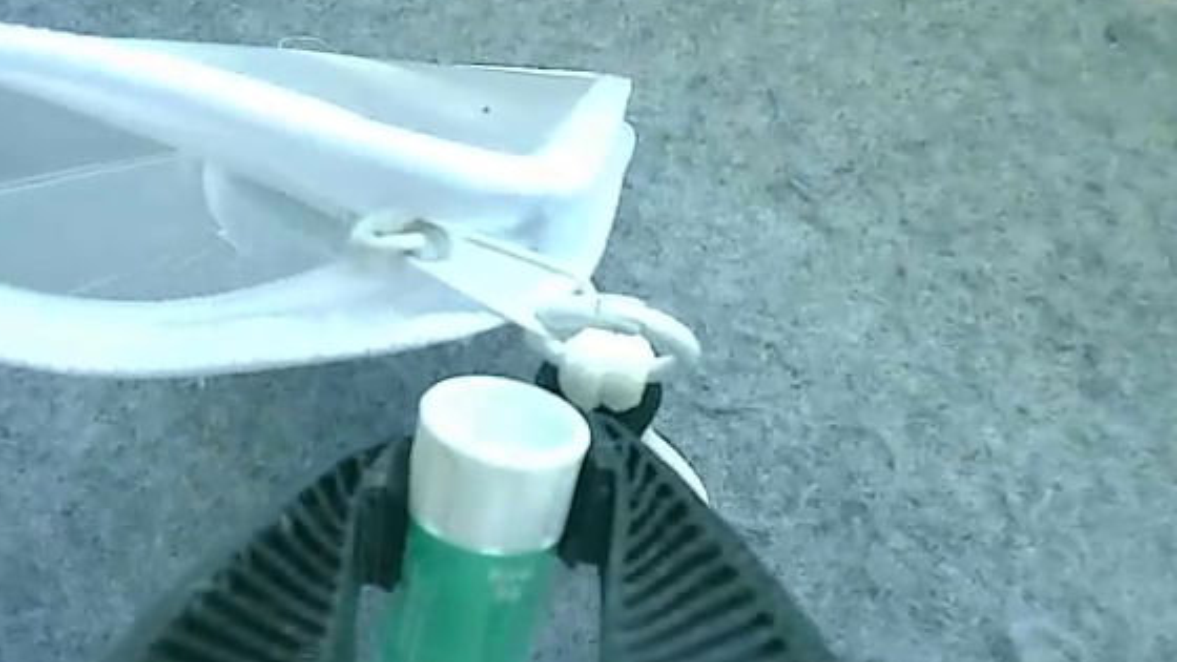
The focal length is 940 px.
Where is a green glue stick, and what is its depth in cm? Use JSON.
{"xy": [497, 446], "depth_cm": 11.6}
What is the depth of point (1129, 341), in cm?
25.8
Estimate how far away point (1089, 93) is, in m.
0.289
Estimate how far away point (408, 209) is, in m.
0.134
